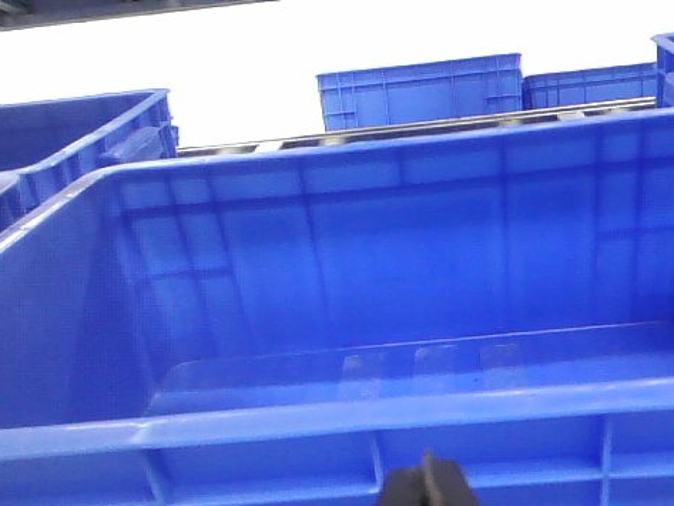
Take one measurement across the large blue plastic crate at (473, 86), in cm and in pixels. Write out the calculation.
Actual span ≈ 39.3 cm
Edges: (323, 103), (520, 81)
Span in pixels = √((520 − 323)² + (103 − 81)²) = 198 px
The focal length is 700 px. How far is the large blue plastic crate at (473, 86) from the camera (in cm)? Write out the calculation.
Distance = focal length × actual span ÷ span in pixels = 700 × 39.3 ÷ 198 = 138.9 cm
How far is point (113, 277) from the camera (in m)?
0.473
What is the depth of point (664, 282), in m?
0.507
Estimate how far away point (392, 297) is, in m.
0.516
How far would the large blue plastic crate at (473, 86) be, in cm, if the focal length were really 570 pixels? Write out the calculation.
Distance = focal length × actual span ÷ span in pixels = 570 × 39.3 ÷ 198 = 113.1 cm
